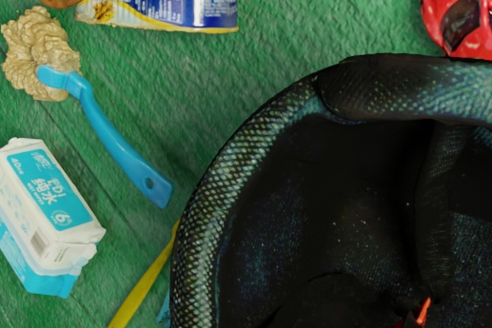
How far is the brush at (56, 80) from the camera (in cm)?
74.3
